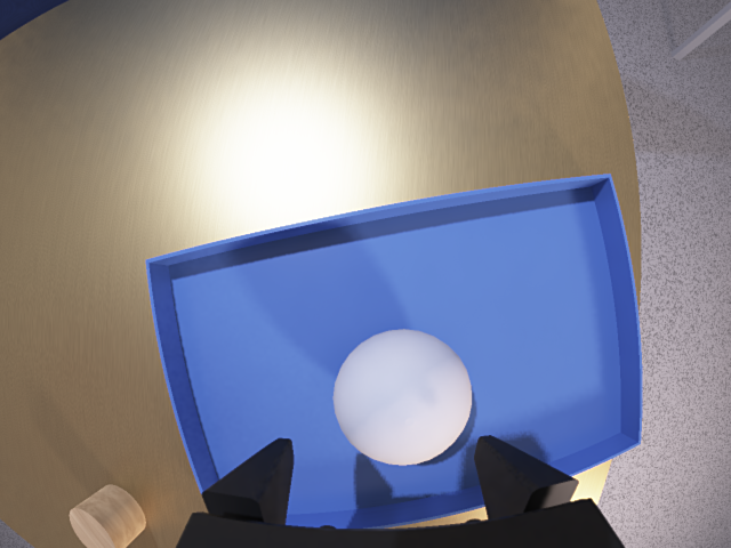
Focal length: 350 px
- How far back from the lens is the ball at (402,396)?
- approx. 12.9 cm
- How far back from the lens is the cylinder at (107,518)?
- approx. 15.9 cm
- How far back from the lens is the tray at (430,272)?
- approx. 19.6 cm
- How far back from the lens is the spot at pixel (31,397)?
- approx. 20.2 cm
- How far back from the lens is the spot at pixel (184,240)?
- approx. 20.4 cm
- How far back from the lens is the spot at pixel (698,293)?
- approx. 106.6 cm
